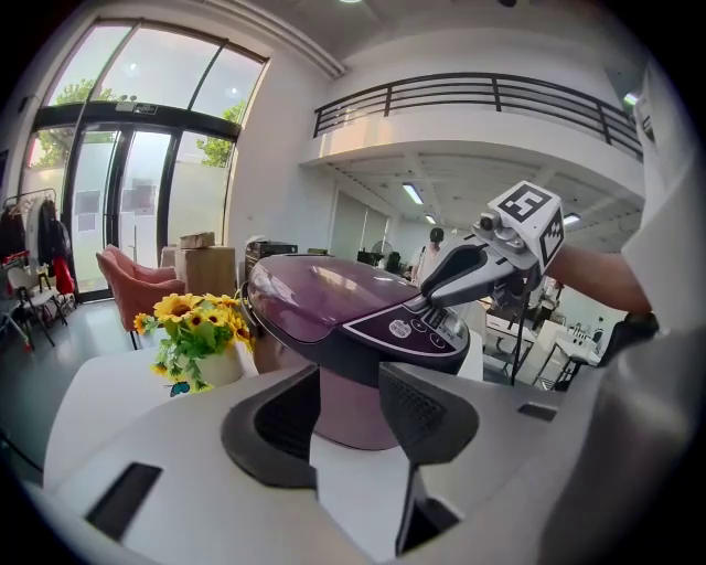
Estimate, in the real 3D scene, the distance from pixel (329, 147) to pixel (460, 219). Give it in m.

4.707 m.

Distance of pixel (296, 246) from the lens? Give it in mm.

2322 mm.

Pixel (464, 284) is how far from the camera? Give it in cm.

15.9 cm.

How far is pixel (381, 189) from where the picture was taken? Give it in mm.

4268 mm.

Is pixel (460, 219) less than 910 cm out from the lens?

Yes.

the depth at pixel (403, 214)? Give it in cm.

532.1 cm.

